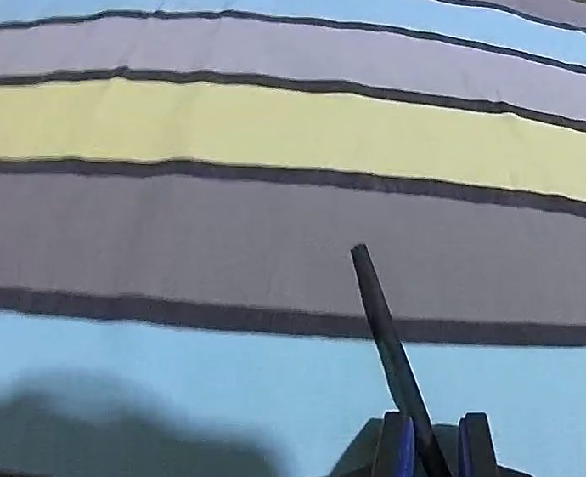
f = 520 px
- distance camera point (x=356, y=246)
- 15.4 cm
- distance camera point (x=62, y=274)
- 14.6 cm
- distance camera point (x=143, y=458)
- 11.6 cm
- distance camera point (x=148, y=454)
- 11.6 cm
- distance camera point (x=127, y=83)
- 19.9 cm
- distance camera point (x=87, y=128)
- 18.3 cm
